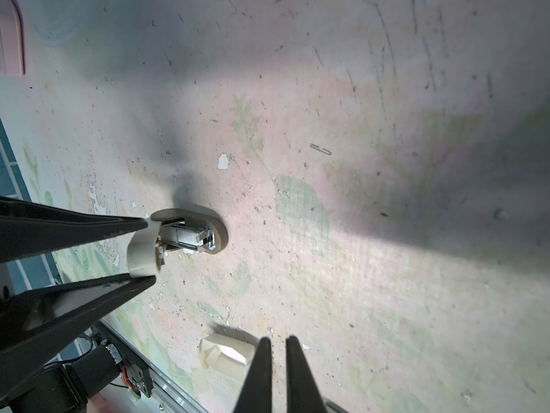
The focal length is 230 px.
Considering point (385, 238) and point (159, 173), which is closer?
point (385, 238)

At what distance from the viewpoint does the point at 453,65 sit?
8.7 cm

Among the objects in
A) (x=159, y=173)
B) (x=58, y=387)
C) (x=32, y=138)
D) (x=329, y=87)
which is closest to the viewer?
(x=329, y=87)

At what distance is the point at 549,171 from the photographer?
0.081 metres

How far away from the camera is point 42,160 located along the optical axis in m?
0.369

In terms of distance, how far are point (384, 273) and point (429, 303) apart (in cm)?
2.4

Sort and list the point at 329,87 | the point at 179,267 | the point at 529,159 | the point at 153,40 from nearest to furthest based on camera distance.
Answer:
the point at 529,159, the point at 329,87, the point at 153,40, the point at 179,267

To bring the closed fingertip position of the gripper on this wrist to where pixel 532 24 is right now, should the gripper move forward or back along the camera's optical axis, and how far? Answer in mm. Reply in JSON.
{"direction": "back", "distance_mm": 17}

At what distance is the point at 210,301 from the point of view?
21.8 centimetres

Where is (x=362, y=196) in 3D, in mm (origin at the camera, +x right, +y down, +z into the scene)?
(44, -4, 117)

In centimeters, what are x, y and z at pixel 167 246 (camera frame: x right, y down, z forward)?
(-8.6, 3.1, 18.6)

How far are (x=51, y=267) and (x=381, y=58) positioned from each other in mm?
767

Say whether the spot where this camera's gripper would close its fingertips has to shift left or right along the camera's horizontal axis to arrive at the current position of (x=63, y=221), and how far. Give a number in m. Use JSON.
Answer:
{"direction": "left", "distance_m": 0.104}

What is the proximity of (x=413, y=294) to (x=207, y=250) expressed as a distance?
140mm

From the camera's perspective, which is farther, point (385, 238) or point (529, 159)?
point (385, 238)

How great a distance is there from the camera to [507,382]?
0.335 ft

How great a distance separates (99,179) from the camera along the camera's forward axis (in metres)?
0.278

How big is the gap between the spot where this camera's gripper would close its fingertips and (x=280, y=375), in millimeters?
127

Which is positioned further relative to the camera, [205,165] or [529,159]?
[205,165]

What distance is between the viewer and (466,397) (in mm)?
114

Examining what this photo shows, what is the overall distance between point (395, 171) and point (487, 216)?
38mm

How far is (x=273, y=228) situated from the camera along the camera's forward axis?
6.03 inches

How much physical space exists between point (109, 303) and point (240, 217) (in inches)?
3.45

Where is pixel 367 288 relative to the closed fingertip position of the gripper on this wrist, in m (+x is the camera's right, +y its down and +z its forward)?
(0.052, -0.011, 0.036)

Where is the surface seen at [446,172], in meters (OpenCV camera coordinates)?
(0.071, -0.013, 0.096)

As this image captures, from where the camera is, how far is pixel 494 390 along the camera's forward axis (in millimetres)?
106

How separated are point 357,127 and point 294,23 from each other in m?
0.055
